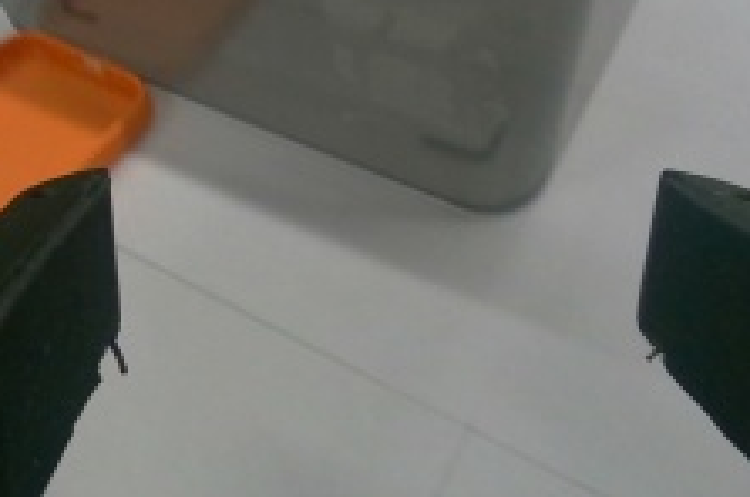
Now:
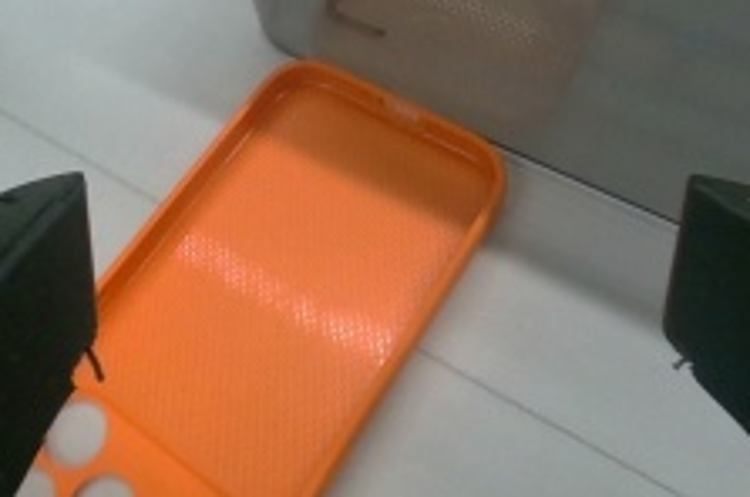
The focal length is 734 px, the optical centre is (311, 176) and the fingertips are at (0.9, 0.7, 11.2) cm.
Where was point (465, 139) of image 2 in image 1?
[128, 79]
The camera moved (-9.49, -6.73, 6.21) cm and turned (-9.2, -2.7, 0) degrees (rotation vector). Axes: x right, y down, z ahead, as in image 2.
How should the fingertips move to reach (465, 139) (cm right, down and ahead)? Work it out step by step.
Same point in image 1: (128, 79)
Lens distortion: small
Corrected for the turn = (128, 79) rotated by (9.2, 2.7, 0) degrees = (159, -43)
Parallax in x = 159 - 465 = -306 px
Pixels from centre = 159 - 311 = -152 px
Depth = (focal length * move right - pixels from centre * move ahead) / parallax = (734 * (-9.49) - (-152) * 6.21) / (-306) = (-6965.66 - (-943.92)) / (-306) = -6021.74 / (-306) = 19.7 cm
Right of the camera = (x - centre x) * depth / focal length = (465 - 311) * 19.7 / 734 = 4.1 cm
Down from the camera = (y - centre y) * depth / focal length = (139 - 176) * 19.7 / 734 = -1.0 cm
Offset = (right, down, depth) - fingertips = (4.1, -1.0, 19.7) - (0.9, 0.7, 11.2) = (3.2, -1.7, 8.5) cm
Is that point where the fingertips would close? no
